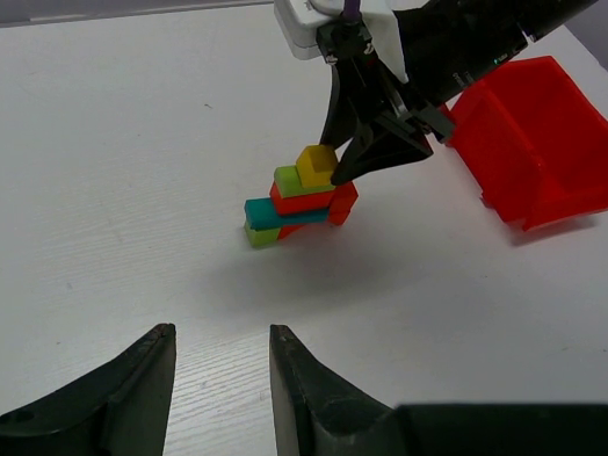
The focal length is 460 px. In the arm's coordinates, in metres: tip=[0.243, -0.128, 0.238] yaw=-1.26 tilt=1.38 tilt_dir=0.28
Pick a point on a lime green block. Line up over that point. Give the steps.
Lime green block: pixel (286, 174)
Where the gripper would land: (183, 444)
Error right in the picture ~ 0.070 m
Error up in the picture ~ 0.208 m
Picture right, in the arm's axes = (cos(yaw), sin(yaw)) = (cos(-1.26), sin(-1.26)) = (0.306, -0.952)
Picture up, in the arm's axes = (-sin(yaw), cos(yaw)) = (0.952, 0.306)
Move = error right * picture right + error up * picture up = 0.070 * (0.306, -0.952) + 0.208 * (0.952, 0.306) = (0.219, -0.003) m
Goal = tip + move = (0.243, -0.128) + (0.219, -0.003) = (0.462, -0.131) m
Length of the move = sqrt(0.219**2 + (-0.003)**2) = 0.219 m
Lined up before moving (within 0.02 m)? 0.219 >= 0.02, so no
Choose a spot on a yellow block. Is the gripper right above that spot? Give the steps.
Yellow block: pixel (317, 161)
Where the gripper would land: (183, 444)
Error right in the picture ~ 0.089 m
Error up in the picture ~ 0.202 m
Picture right, in the arm's axes = (cos(yaw), sin(yaw)) = (cos(-1.26), sin(-1.26)) = (0.306, -0.952)
Picture up, in the arm's axes = (-sin(yaw), cos(yaw)) = (0.952, 0.306)
Move = error right * picture right + error up * picture up = 0.089 * (0.306, -0.952) + 0.202 * (0.952, 0.306) = (0.220, -0.023) m
Goal = tip + move = (0.243, -0.128) + (0.220, -0.023) = (0.463, -0.151) m
Length of the move = sqrt(0.220**2 + (-0.023)**2) = 0.221 m
Lined up (within 0.02 m)? 0.221 >= 0.02, so no
